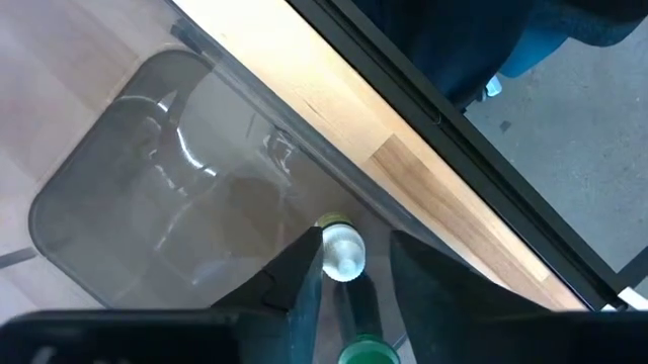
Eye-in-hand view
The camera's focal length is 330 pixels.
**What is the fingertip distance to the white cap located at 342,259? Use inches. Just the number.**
0.3

